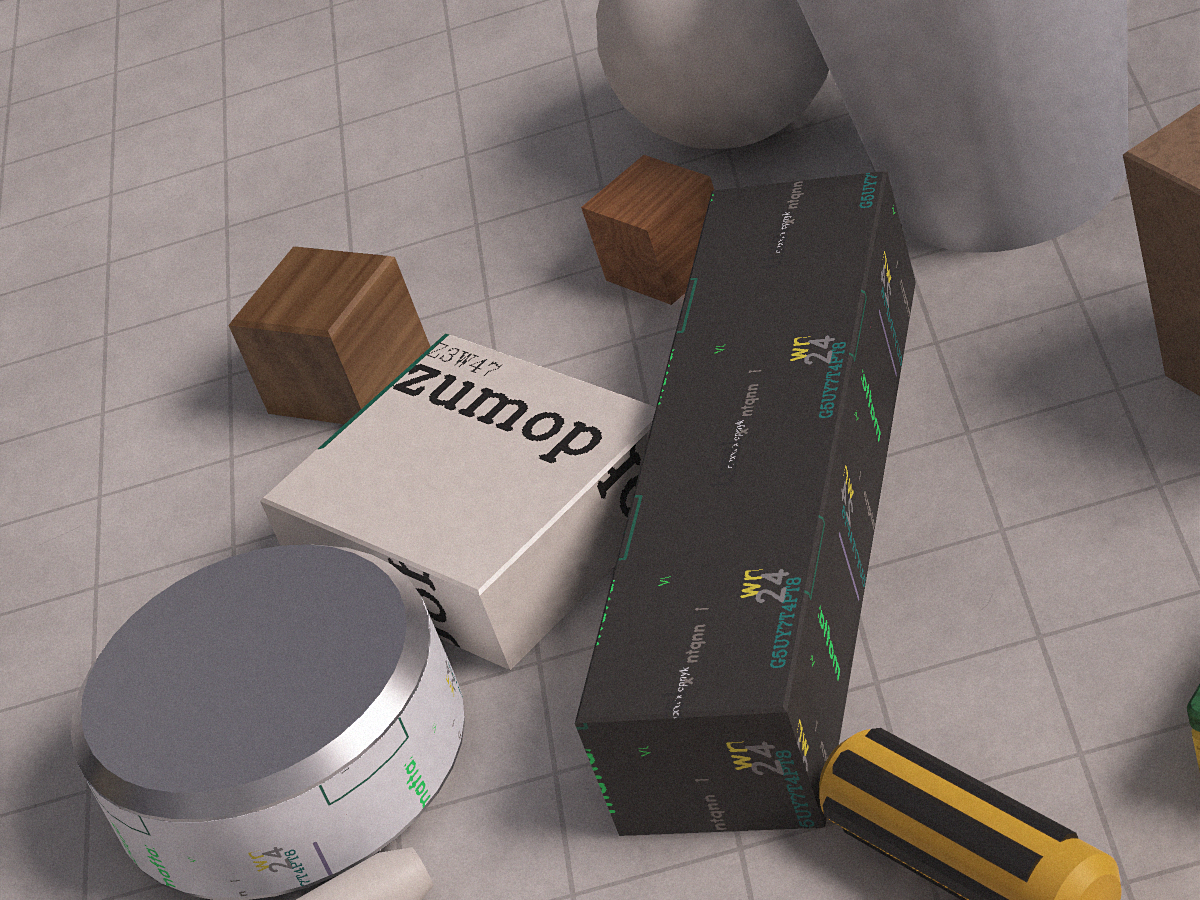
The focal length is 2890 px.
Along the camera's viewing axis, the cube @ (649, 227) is 75 cm out.
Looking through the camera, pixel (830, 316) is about 68 cm away.
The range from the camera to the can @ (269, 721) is 63 cm.
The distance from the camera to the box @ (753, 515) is 63 cm.
